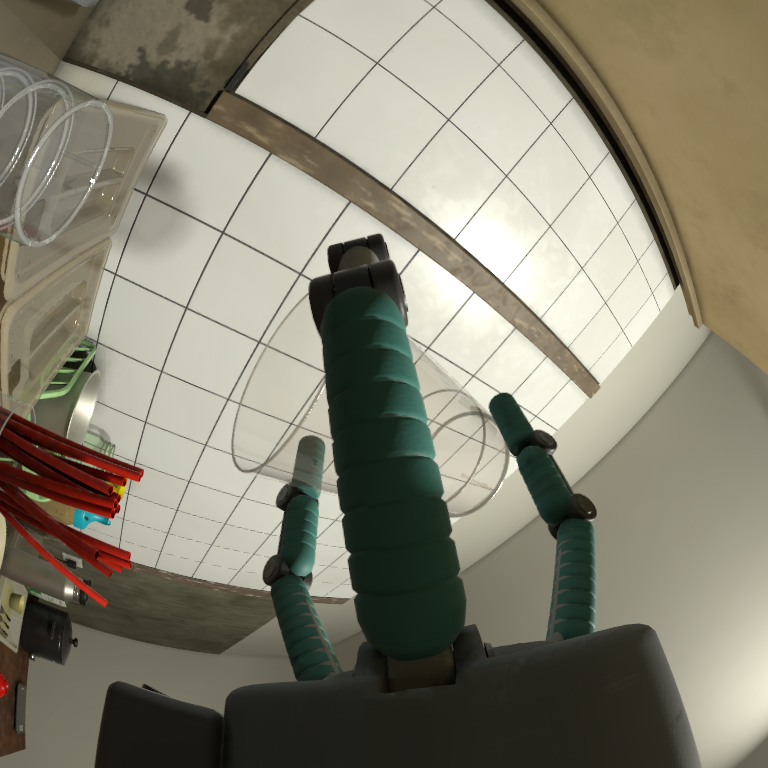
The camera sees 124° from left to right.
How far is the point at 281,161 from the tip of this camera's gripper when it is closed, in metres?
0.306

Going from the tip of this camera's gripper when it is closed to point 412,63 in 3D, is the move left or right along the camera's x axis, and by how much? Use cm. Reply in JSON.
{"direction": "right", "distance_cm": 2.6}

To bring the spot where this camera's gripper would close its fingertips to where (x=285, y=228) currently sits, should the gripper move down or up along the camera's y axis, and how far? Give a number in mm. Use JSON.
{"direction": "up", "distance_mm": 178}

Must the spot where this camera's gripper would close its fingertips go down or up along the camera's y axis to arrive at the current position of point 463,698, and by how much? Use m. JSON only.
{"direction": "down", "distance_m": 0.037}

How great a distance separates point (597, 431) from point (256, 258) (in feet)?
3.855

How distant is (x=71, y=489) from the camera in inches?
5.56

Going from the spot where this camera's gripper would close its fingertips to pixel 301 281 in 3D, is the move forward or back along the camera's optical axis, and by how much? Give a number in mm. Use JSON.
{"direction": "forward", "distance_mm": 238}

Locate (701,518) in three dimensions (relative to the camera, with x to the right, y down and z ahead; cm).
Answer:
(107.8, 45.6, 79.7)

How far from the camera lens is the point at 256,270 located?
390mm

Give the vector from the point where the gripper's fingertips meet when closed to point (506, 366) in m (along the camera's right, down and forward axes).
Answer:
(0.204, -0.029, 0.406)

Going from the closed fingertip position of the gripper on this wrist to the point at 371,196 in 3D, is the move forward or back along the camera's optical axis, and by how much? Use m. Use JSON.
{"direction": "forward", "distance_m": 0.190}

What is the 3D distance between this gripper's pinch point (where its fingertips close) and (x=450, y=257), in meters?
0.316

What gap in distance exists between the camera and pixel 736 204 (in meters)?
0.249

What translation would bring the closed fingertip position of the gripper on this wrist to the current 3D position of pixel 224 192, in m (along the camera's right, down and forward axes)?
(-0.182, -0.211, 0.149)

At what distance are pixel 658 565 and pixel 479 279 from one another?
119.6 centimetres

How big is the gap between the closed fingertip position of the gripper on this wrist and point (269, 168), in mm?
306

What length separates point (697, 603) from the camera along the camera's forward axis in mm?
673

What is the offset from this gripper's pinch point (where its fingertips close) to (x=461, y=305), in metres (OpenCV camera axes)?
(0.105, -0.111, 0.313)

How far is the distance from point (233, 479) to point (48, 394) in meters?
0.368

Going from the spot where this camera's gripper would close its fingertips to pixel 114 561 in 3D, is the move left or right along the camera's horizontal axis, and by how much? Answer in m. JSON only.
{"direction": "left", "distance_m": 0.182}
